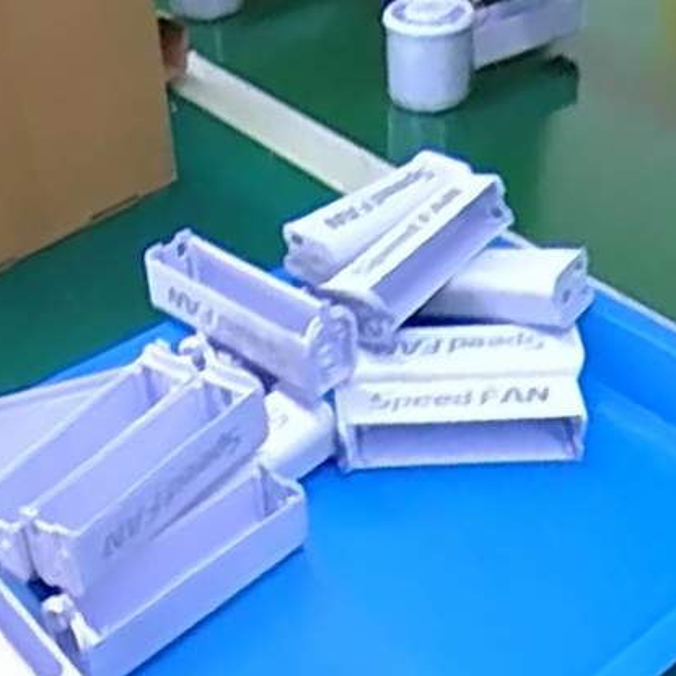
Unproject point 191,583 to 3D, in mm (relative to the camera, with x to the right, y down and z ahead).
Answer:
(-52, 88, 422)

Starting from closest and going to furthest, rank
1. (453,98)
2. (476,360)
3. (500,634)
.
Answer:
(500,634)
(476,360)
(453,98)

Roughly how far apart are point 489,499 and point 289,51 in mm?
648

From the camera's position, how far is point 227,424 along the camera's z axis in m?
0.438

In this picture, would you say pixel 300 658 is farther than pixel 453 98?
No

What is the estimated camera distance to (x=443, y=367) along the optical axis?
51.0 centimetres

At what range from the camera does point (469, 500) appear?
0.484m

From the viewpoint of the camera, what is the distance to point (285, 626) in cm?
44.5

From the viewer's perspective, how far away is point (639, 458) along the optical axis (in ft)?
1.605

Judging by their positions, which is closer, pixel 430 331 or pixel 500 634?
pixel 500 634

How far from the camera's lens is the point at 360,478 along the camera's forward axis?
48.8cm

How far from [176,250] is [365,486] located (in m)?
0.136

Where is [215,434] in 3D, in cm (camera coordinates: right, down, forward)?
(-4.5, 3.5, 43.5)

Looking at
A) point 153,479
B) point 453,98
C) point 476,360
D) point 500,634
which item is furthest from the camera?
point 453,98

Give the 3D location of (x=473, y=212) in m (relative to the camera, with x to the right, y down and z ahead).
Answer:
(0.063, -0.059, 0.557)

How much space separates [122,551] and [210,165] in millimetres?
342

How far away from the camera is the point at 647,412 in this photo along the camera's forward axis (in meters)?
0.497

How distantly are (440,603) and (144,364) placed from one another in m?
0.148

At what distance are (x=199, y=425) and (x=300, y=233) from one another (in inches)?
5.40

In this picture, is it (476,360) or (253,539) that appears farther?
(476,360)

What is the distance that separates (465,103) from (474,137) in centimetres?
3.7

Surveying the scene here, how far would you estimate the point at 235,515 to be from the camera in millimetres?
454

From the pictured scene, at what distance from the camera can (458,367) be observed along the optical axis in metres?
0.511
